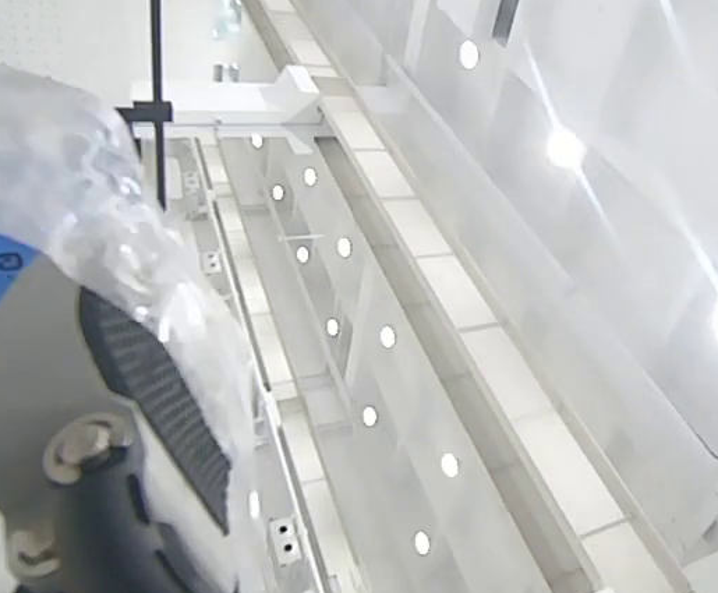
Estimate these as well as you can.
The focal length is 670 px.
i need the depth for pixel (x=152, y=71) It's roughly 242.0 centimetres from the lens.
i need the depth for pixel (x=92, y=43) It's roughly 226.4 centimetres from the lens.
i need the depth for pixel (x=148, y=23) It's roughly 228.1 centimetres from the lens.
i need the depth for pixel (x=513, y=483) It's roughly 584.6 centimetres from the lens.
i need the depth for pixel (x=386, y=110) It's roughly 754.9 centimetres from the lens.
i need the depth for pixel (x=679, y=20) It's roughly 434.8 centimetres from the lens.
